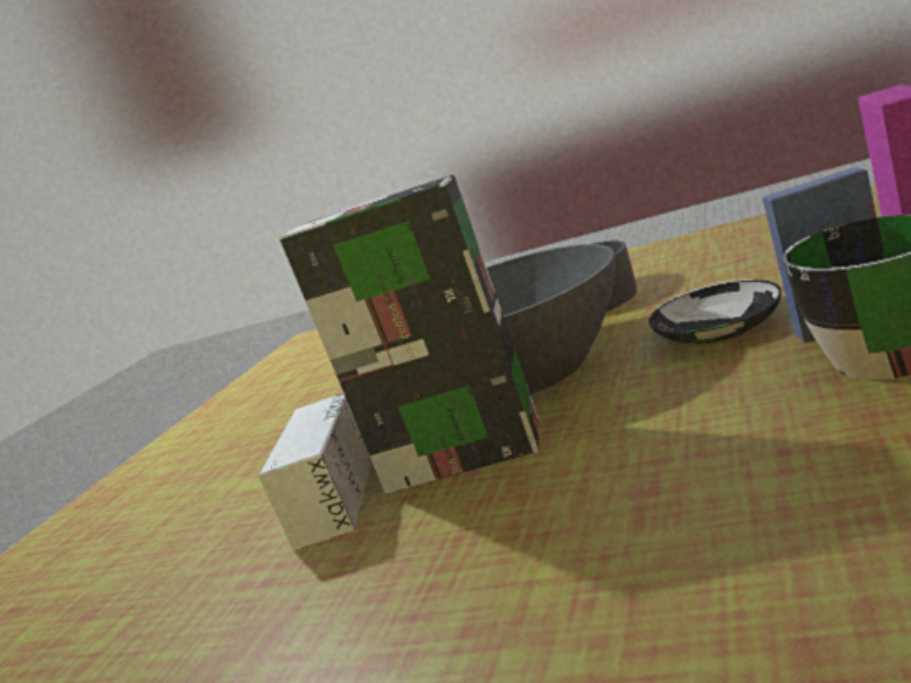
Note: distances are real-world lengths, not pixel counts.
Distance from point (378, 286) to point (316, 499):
0.089 m
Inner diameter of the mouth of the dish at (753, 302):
0.065 m
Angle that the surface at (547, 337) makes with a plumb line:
27°
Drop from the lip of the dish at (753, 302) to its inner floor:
0.009 m
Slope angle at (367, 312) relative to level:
90°
